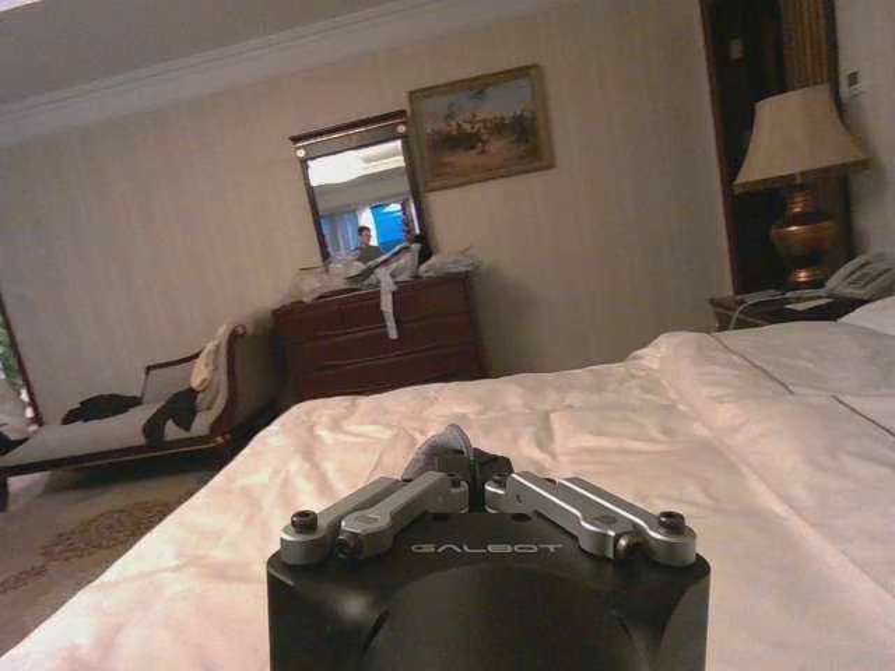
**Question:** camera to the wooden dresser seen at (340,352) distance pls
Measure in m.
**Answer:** 3.227 metres

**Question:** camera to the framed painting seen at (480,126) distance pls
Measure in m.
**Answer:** 3.403 metres

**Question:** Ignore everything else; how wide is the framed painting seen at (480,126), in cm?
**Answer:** 83.9 centimetres

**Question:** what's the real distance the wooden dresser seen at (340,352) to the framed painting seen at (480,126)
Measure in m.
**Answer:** 1.646 metres

